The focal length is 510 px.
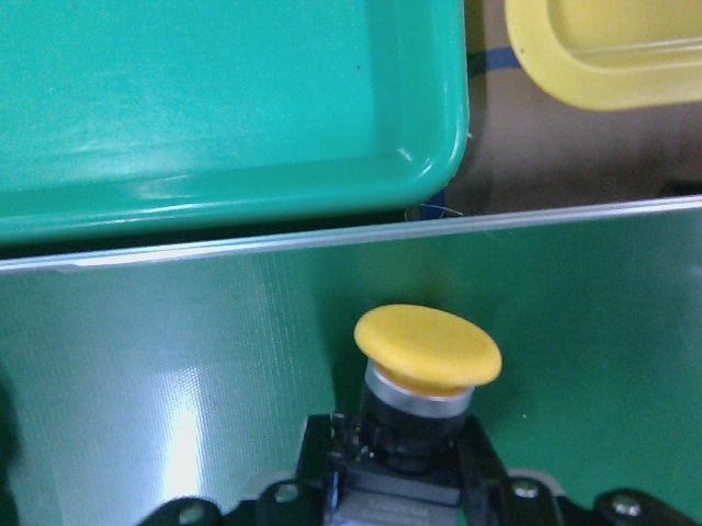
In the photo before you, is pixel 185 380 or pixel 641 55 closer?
pixel 185 380

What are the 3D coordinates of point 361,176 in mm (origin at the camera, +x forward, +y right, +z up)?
(197, 3, 33)

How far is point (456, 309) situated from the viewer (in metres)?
0.155

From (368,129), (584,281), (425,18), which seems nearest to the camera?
(584,281)

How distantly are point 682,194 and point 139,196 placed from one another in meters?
0.223

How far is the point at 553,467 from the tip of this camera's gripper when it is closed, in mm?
53

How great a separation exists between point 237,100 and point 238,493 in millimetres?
148

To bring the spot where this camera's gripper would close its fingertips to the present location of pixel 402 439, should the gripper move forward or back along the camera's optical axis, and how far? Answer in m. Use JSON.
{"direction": "back", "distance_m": 0.028}

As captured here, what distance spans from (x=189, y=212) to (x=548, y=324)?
0.435 feet

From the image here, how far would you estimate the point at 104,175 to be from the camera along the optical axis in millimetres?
215

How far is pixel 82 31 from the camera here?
0.668ft

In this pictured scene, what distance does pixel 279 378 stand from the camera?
0.160 meters

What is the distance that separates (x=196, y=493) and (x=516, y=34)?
0.615ft

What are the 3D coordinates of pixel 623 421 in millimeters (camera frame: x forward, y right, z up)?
(161, 85, -50)

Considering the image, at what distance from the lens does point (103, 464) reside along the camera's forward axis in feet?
0.547

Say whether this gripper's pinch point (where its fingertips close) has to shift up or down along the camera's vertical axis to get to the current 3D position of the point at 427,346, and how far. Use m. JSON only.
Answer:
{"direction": "up", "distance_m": 0.035}

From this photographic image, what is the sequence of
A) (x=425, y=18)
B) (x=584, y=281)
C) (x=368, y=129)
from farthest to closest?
(x=368, y=129), (x=425, y=18), (x=584, y=281)

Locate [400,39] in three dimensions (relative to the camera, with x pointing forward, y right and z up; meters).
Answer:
(0.200, 0.019, 0.087)

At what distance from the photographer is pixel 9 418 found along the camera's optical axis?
0.164 meters

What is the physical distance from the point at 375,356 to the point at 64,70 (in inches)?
6.94

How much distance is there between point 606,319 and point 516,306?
2.8 cm

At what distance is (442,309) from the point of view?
15.5cm

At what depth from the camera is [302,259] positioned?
0.152 metres

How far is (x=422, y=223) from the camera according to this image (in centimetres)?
15.6

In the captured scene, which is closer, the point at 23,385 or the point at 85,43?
the point at 23,385

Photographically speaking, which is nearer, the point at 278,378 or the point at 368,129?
the point at 278,378

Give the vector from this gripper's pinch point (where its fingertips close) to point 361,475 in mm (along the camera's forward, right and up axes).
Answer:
(-30, -10, 3)
